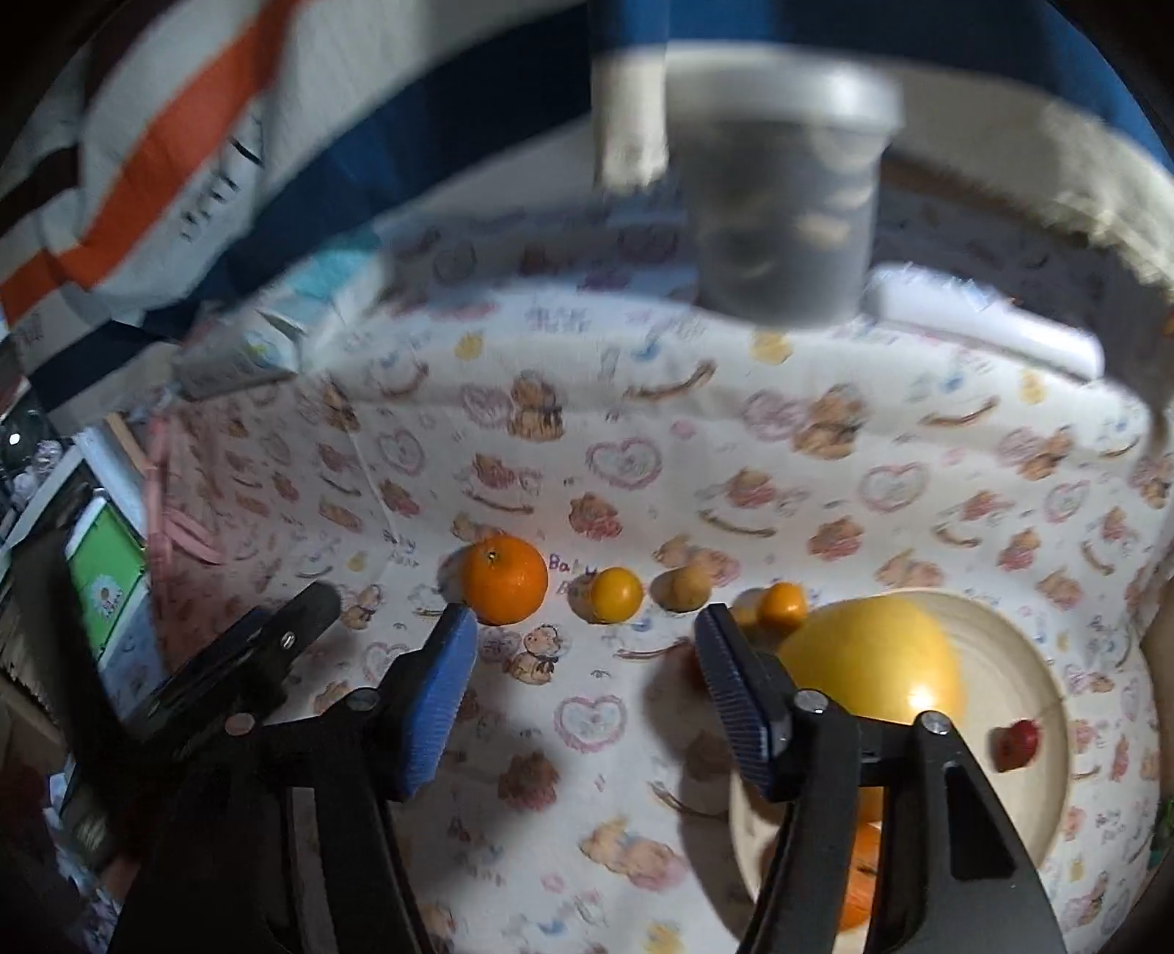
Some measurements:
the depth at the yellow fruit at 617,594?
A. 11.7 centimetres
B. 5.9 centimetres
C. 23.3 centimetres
C
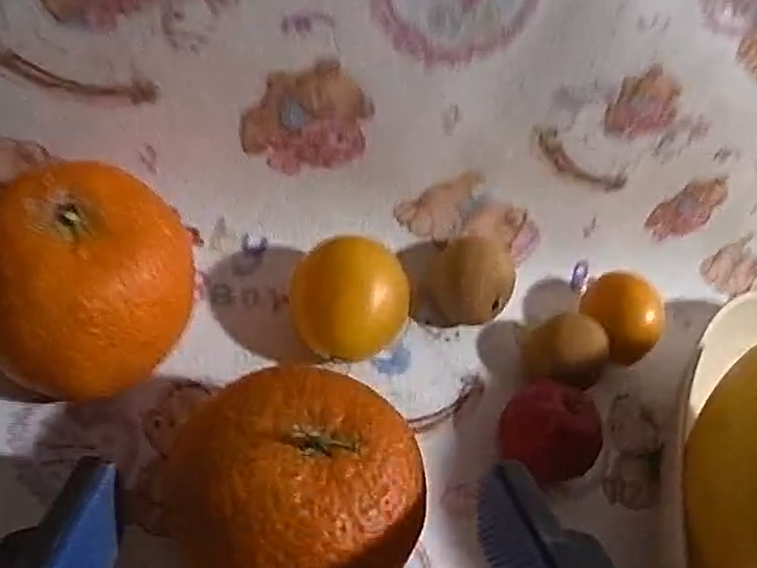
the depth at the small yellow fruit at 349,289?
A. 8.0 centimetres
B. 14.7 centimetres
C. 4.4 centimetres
B
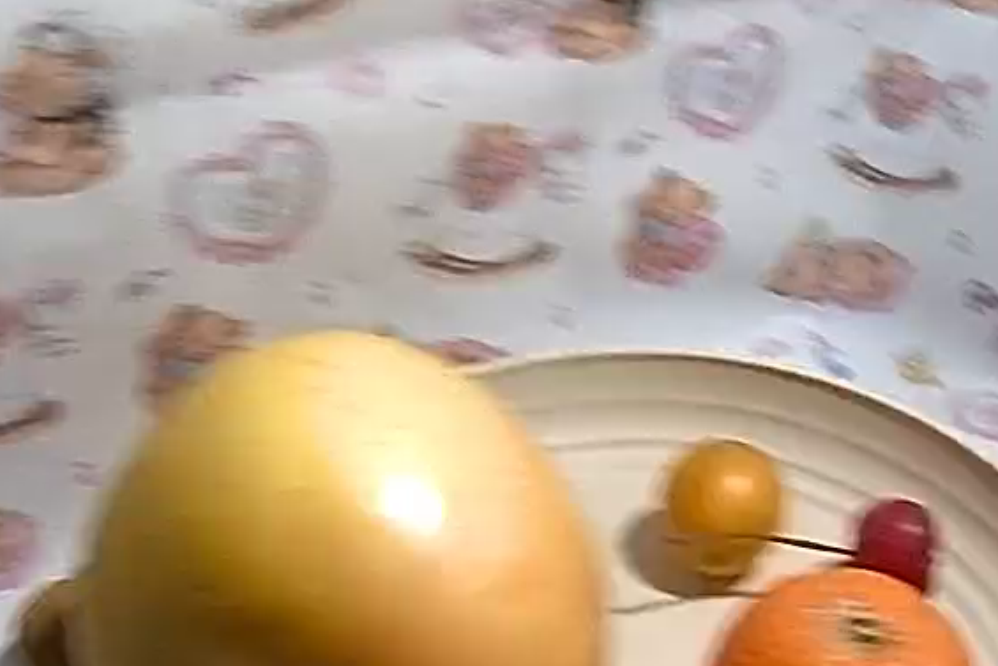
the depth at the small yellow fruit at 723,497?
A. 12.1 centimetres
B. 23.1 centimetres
B
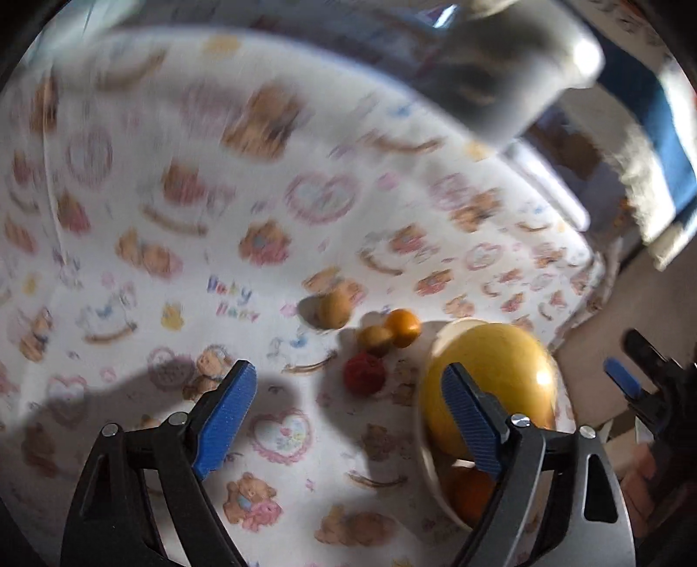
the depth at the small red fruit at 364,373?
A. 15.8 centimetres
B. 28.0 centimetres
A
